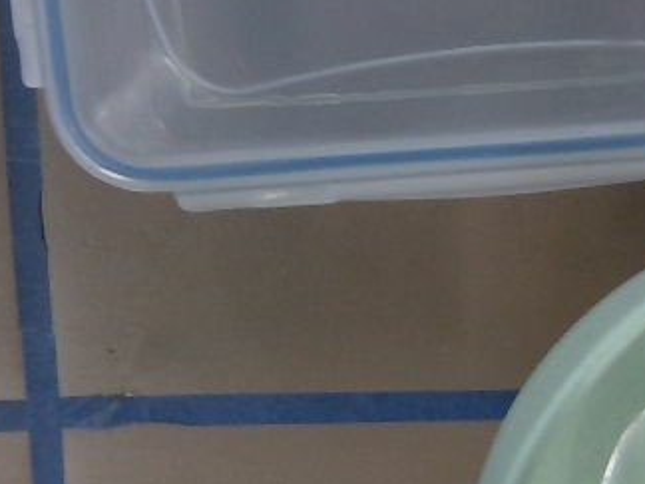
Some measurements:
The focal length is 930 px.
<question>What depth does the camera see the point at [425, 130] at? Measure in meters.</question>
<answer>0.275</answer>
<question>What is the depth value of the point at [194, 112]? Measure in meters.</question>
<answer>0.275</answer>
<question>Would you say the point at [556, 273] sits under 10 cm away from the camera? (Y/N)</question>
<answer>N</answer>
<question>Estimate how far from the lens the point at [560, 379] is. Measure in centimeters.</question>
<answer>15.4</answer>
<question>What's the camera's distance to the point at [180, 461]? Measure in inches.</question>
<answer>11.4</answer>
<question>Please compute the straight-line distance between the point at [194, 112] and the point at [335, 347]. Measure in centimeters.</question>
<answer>8.2</answer>
